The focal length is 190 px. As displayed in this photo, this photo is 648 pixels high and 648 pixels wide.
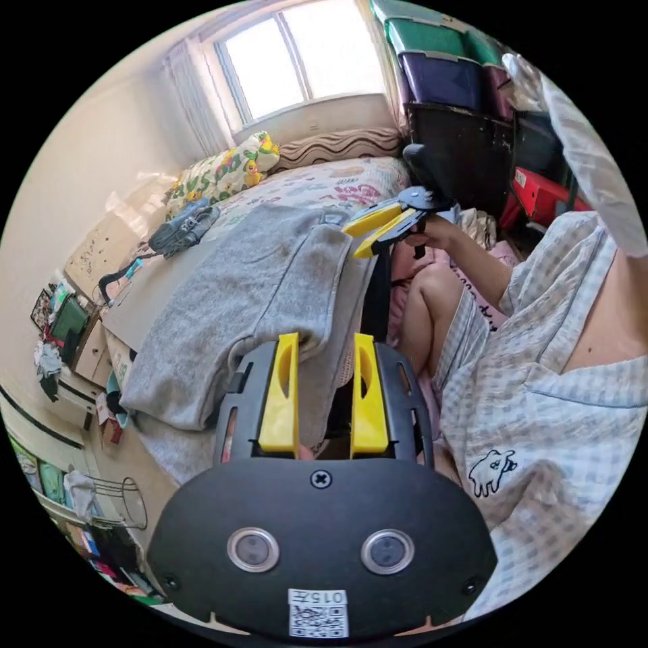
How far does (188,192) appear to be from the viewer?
46.18 inches

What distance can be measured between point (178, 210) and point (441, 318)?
213.2 cm

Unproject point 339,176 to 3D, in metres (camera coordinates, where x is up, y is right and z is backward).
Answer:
(0.803, 0.070, -0.798)

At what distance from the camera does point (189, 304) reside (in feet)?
1.105

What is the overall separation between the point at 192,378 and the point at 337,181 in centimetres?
96.8

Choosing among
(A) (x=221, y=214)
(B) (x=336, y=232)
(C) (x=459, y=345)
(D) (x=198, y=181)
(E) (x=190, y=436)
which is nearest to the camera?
(E) (x=190, y=436)

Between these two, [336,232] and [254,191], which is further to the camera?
[254,191]

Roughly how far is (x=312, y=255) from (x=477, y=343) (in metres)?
0.520

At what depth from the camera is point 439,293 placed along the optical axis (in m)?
0.515

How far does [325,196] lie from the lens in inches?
25.43

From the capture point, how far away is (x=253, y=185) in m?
1.182

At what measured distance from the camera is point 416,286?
1.861 feet

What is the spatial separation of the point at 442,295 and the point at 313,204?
551mm

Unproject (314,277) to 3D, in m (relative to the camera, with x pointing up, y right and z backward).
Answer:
(0.088, -0.019, -0.309)

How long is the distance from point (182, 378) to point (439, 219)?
19.51 inches

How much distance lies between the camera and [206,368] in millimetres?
248

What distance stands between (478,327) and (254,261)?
2.089ft

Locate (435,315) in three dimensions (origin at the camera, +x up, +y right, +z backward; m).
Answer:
(0.043, 0.335, -0.522)

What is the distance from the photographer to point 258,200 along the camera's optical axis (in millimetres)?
813

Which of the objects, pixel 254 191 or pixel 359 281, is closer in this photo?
pixel 359 281

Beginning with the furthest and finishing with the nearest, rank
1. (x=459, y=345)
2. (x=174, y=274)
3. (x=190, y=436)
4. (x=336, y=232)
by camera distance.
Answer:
(x=174, y=274) > (x=459, y=345) > (x=336, y=232) > (x=190, y=436)

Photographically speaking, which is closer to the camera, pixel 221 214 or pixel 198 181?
pixel 221 214

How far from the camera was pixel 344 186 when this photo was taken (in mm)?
685
